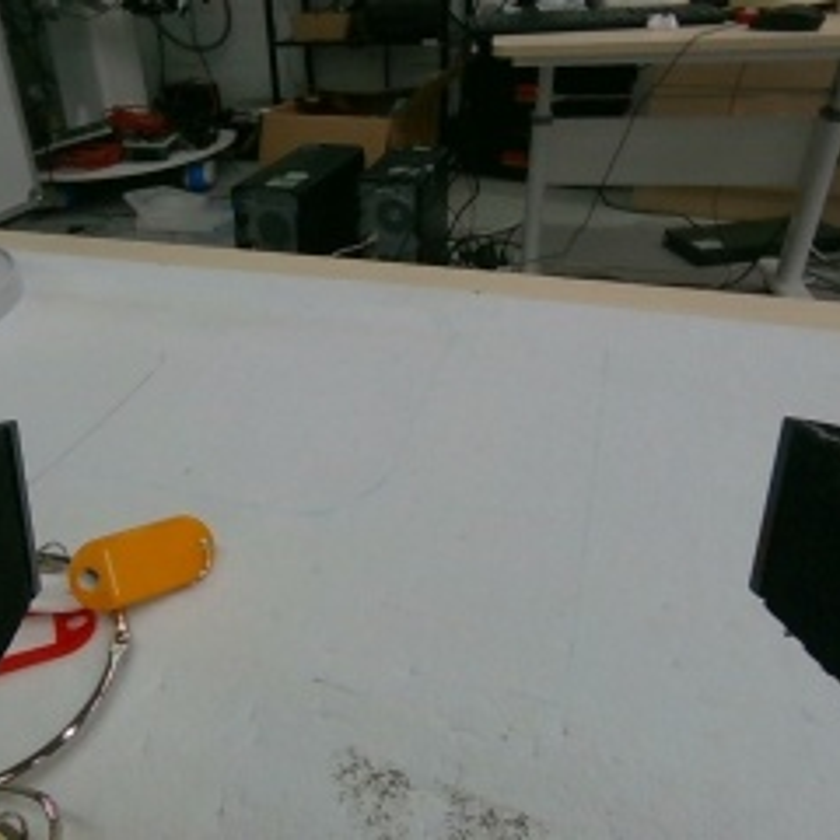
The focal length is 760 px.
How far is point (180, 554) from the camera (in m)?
0.24
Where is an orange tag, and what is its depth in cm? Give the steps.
Location: (145, 561)
Edge pixels: (70, 585), (211, 543)
Apparent size = √((211 - 70)² + (585 - 543)²) = 147 px
Real size ≈ 4.4 cm
Depth = focal length · real size / apparent size = 760 · 4.4 / 147 = 22.7 cm
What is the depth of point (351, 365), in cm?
35.6
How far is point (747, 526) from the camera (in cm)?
24.9
